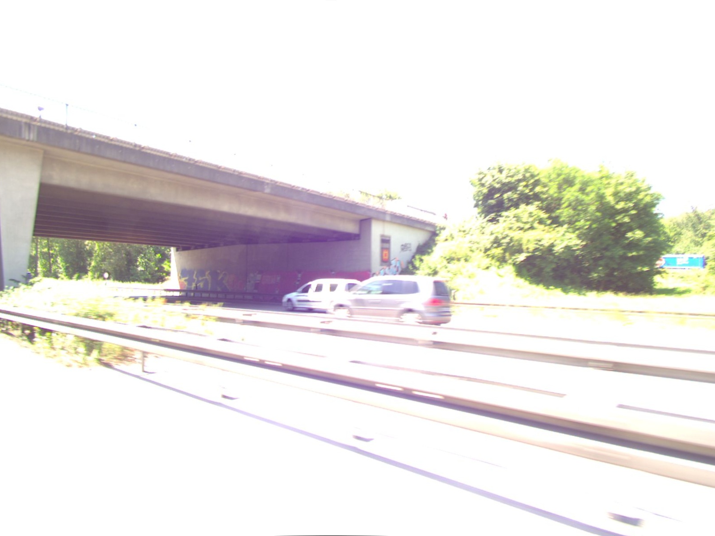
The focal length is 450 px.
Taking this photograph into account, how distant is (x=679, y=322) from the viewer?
61.6 ft

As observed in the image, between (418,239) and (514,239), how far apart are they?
25.7 ft

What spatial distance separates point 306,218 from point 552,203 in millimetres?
21556

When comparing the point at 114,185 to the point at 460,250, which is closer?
the point at 114,185

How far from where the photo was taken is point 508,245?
32896 mm

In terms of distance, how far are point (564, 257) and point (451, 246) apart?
10.2 m

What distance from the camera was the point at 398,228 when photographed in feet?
113

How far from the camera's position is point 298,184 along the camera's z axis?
24.9m

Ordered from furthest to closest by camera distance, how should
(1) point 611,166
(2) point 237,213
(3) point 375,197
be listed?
(1) point 611,166, (3) point 375,197, (2) point 237,213

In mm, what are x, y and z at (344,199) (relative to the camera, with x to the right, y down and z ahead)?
(-880, -4256, 28452)

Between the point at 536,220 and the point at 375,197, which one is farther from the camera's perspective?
the point at 536,220

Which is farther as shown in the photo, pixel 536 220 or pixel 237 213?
pixel 536 220

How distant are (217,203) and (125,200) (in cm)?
425

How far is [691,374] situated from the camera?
4492 mm

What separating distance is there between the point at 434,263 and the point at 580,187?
578 inches

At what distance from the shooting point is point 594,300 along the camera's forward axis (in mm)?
20530

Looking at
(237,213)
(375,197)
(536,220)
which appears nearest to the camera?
(237,213)

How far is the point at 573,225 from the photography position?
3963 centimetres

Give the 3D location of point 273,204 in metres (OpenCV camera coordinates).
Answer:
(-4.76, -3.50, 25.06)

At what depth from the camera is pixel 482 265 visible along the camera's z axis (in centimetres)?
3281

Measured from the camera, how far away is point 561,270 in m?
38.5

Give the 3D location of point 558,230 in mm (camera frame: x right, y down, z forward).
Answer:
(16026, -2903, 36617)

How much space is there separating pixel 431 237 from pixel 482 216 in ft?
14.9
